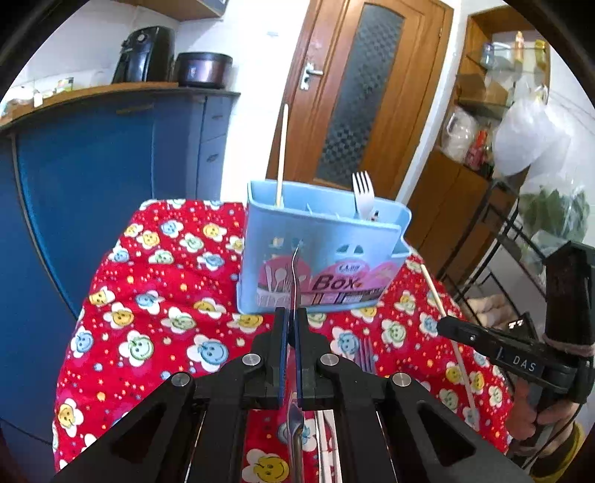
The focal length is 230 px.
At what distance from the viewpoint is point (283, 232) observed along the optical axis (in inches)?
7.48

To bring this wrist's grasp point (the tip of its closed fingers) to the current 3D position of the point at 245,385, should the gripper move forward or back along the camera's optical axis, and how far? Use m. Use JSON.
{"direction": "back", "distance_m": 0.060}

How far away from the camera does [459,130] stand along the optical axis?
0.842 metres

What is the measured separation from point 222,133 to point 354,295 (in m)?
1.254

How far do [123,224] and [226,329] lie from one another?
572mm

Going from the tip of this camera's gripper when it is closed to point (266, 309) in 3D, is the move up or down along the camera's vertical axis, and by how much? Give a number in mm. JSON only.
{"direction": "down", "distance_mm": 26}

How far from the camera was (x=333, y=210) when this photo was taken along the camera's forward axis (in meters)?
0.256

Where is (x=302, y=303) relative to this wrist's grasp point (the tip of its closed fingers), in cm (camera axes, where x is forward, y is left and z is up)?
(11.9, -1.1, -1.9)

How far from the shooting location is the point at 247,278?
22.4 cm

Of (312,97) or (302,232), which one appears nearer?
(302,232)

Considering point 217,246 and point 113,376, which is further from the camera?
point 217,246

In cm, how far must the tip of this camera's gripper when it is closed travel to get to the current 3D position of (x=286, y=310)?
1.5

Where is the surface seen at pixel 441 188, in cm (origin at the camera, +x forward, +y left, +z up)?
(95.9, -75.6, 33.9)

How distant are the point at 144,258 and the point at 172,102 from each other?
623mm

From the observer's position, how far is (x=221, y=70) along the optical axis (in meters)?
0.825

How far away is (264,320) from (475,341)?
21.2 centimetres

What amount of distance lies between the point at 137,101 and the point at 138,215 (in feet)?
1.191

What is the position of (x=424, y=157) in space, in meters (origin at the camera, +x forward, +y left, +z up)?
(1.166, -0.819, 0.605)

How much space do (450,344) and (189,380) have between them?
13.57 inches

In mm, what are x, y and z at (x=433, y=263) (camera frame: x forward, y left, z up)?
(963, -677, -42)

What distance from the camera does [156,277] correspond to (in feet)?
0.848

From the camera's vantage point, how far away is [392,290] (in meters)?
0.351

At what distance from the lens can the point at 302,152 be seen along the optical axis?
130.7 cm

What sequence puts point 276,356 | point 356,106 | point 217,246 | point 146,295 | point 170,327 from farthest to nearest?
point 356,106, point 217,246, point 146,295, point 170,327, point 276,356

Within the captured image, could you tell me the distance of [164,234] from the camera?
1.080 feet

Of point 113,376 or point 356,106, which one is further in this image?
point 356,106

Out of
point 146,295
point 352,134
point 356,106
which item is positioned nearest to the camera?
point 146,295
